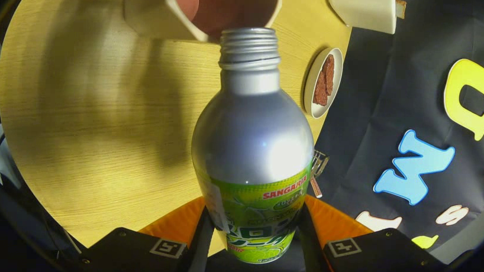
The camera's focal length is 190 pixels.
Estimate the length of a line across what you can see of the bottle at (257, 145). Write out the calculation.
Actual size ≈ 5.7 cm
Edge pixels: (192, 145), (313, 145)
Size in pixels = 313 - 192 = 121 px
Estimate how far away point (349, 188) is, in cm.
73.4
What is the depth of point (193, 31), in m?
0.08
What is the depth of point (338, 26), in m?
0.47
